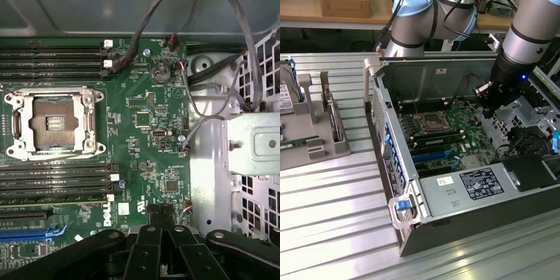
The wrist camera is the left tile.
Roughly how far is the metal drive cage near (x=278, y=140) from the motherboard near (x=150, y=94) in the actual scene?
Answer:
My estimate is 0.135 m.
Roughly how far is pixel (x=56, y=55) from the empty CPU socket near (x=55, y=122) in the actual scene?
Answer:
My estimate is 0.071 m.
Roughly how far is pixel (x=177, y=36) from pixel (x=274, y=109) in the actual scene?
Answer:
My estimate is 0.128 m.
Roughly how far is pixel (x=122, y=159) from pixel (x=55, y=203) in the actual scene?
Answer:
My estimate is 0.083 m.
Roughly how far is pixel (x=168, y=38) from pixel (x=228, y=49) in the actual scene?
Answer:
My estimate is 0.080 m.
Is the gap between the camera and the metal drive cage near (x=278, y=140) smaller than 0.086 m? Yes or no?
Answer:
no
